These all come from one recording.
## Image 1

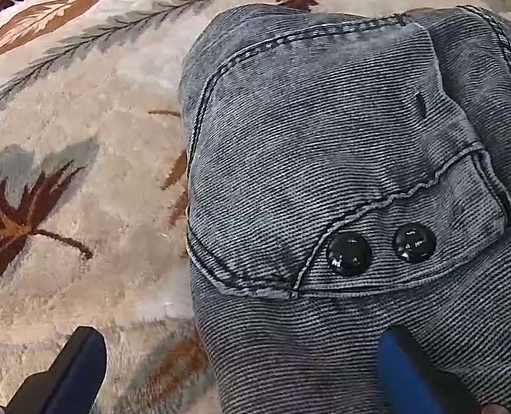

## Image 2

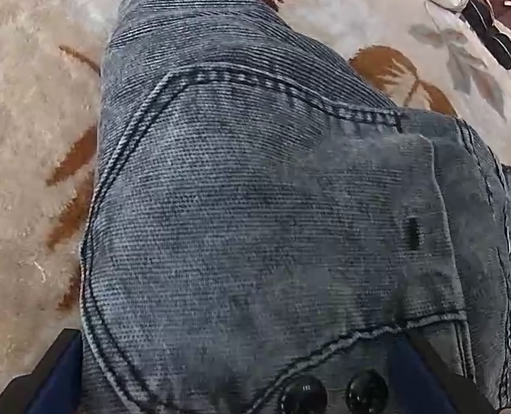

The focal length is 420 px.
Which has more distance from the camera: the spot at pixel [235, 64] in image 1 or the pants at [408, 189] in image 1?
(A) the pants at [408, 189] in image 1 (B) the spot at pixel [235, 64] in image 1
B
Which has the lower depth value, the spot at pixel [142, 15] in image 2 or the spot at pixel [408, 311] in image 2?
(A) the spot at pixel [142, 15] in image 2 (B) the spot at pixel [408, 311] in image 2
B
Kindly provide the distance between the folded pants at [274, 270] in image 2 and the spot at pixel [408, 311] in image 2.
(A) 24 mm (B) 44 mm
B
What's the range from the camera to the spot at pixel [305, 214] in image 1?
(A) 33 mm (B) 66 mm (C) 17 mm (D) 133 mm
D
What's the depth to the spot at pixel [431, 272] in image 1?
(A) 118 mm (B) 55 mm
A
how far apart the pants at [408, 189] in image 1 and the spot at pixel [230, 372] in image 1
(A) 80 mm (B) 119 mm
A
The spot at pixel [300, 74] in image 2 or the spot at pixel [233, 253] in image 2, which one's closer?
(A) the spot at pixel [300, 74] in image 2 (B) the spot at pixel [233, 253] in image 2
B
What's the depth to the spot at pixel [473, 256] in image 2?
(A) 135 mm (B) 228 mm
A
